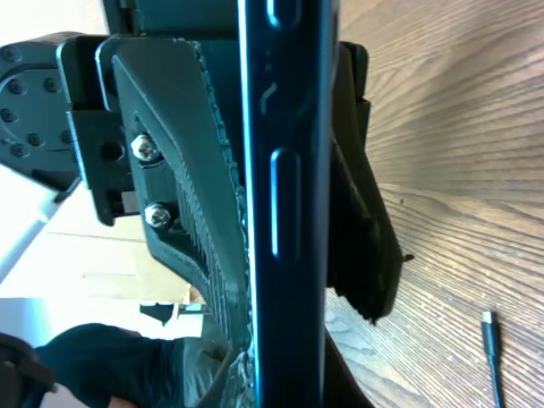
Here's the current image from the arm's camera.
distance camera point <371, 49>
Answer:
42.4 cm
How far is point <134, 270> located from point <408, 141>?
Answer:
75.6 cm
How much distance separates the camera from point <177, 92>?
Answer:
7.8 cm
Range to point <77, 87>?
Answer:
11.7 cm
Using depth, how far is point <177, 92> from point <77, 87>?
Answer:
5.7 cm
